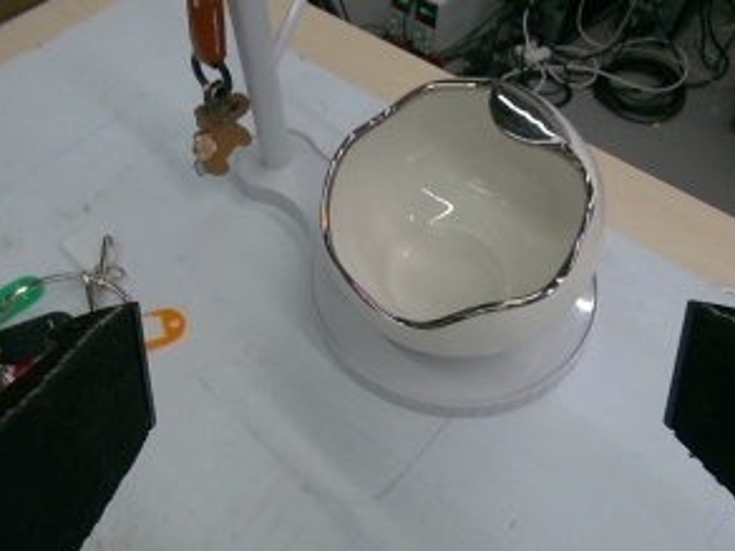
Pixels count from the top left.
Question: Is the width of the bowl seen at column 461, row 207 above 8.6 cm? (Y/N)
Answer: Y

